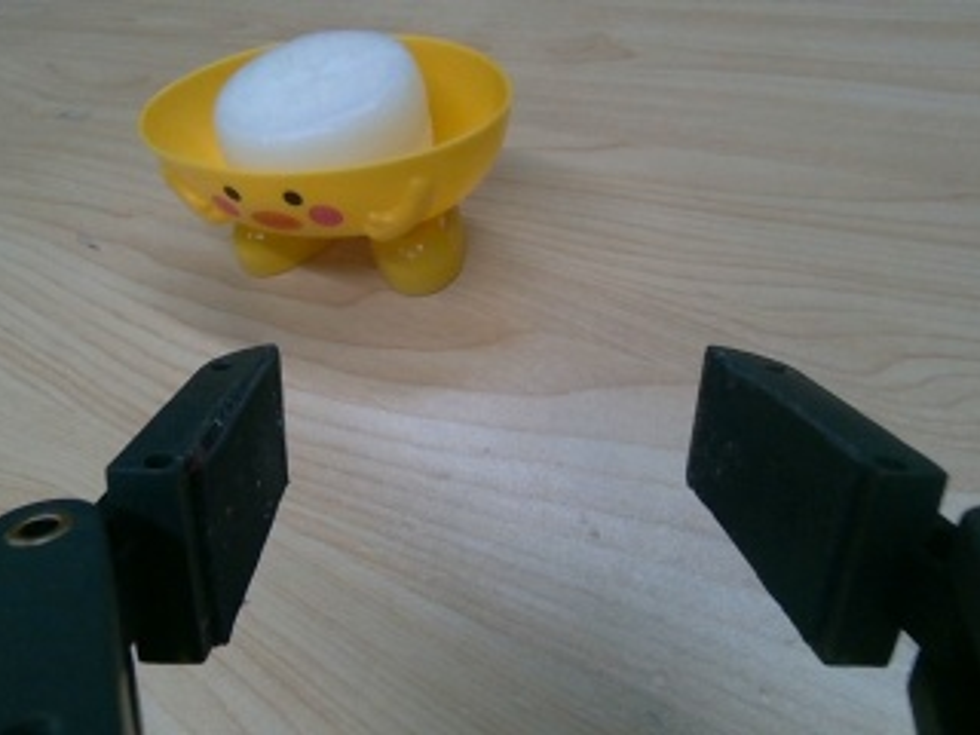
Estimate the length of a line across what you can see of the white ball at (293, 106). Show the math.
Actual size ≈ 6.1 cm
Endpoints: (217, 120), (422, 83)
Size in the image = √((422 - 217)² + (120 - 83)²) = 208 px
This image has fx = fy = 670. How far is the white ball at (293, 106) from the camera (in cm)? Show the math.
Depth = focal length · actual size / size in the image = 670 · 6.1 / 208 = 19.6 cm
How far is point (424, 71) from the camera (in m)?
0.215
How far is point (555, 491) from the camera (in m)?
0.170
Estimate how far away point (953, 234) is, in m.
0.193
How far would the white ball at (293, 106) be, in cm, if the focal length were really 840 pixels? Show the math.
Depth = focal length · actual size / size in the image = 840 · 6.1 / 208 = 24.6 cm
